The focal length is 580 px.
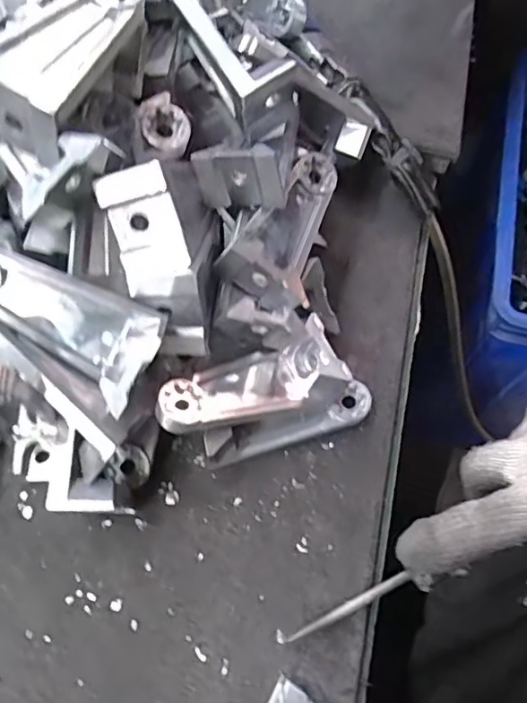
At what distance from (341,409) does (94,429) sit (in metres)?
0.135

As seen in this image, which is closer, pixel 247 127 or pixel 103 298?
pixel 103 298

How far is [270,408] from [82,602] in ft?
0.453

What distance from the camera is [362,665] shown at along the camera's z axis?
11.04 inches

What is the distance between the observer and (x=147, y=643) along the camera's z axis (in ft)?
0.918

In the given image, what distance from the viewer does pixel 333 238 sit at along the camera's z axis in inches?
14.94

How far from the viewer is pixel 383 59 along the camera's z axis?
1.462 ft

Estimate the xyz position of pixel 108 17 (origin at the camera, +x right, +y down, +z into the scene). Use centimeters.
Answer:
(-6.9, -14.7, 27.3)

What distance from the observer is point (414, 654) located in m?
0.378

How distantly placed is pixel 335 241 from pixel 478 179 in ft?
1.336

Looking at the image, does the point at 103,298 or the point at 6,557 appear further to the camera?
the point at 6,557

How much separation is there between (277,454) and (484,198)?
1.721ft

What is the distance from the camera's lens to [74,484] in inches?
10.72

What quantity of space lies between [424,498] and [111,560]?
1.008 feet

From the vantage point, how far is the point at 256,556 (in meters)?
0.300

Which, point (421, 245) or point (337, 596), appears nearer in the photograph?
point (337, 596)

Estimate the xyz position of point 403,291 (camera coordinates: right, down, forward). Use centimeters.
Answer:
(8.9, -3.6, 37.6)

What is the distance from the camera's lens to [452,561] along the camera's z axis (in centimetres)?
26.7

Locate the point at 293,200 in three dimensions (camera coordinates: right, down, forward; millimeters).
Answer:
(17, -81, 329)

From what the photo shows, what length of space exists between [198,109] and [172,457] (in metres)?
0.200

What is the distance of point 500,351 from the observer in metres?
0.620

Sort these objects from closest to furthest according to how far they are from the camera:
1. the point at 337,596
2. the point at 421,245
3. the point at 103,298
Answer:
the point at 103,298, the point at 337,596, the point at 421,245

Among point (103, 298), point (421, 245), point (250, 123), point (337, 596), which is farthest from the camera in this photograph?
point (421, 245)
